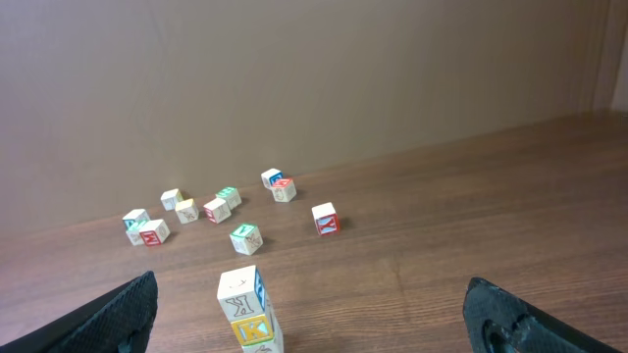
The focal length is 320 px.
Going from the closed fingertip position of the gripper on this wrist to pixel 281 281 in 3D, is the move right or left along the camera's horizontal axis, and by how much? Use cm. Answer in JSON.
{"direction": "left", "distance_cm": 3.5}

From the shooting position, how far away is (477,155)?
54.9 cm

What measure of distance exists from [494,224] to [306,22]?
41.3 cm

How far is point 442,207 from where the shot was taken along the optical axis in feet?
1.438

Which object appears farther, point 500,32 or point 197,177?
point 197,177

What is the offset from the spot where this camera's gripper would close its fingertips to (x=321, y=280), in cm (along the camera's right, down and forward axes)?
(1.2, 8.6, 27.0)

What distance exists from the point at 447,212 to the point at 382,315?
0.608 ft

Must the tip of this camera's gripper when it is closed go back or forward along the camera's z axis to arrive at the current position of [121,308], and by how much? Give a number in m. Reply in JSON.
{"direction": "back", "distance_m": 0.018}

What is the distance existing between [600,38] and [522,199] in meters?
0.373

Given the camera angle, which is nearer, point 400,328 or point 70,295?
point 400,328

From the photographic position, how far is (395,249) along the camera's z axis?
0.384 m

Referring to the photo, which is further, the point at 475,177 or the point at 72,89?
the point at 72,89

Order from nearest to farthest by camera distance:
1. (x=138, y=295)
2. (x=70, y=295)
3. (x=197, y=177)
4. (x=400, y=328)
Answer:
(x=138, y=295) → (x=400, y=328) → (x=70, y=295) → (x=197, y=177)

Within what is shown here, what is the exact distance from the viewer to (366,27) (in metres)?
0.530

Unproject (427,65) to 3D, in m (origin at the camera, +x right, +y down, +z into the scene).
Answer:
(0.206, -0.196, 0.560)

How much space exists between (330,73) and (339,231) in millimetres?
286

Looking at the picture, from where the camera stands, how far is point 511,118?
0.605m

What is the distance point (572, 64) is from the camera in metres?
0.563

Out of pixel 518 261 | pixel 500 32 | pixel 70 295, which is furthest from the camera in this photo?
pixel 500 32

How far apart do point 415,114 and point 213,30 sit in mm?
387

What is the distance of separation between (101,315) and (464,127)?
65.4 centimetres

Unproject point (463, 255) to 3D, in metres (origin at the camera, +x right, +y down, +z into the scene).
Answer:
(0.168, 0.088, 0.349)

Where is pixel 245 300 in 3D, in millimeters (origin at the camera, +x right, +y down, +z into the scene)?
(-52, 99, 252)

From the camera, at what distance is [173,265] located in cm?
46.3

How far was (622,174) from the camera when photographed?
1.355 ft

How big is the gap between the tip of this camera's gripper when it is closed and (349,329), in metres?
0.236

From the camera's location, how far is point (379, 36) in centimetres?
53.7
